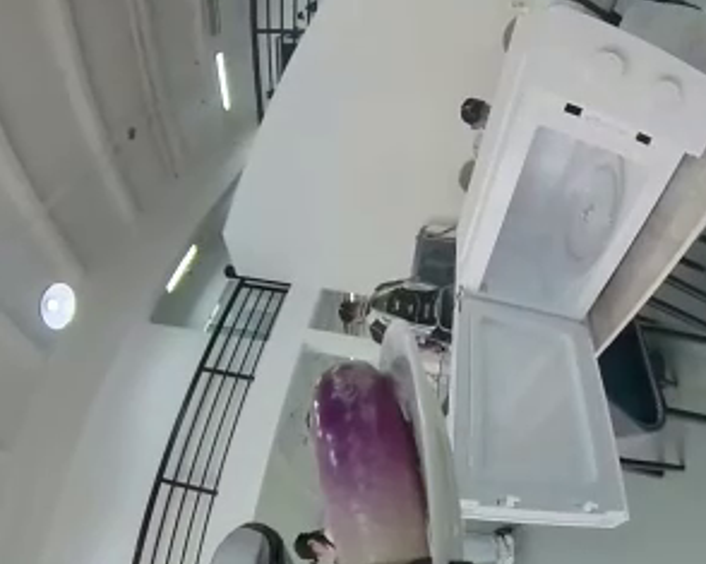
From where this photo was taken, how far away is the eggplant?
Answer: The camera is 0.11 meters from the eggplant.
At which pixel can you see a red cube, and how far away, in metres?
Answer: I don't see a red cube.
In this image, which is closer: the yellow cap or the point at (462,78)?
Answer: I can't find the yellow cap in this picture.
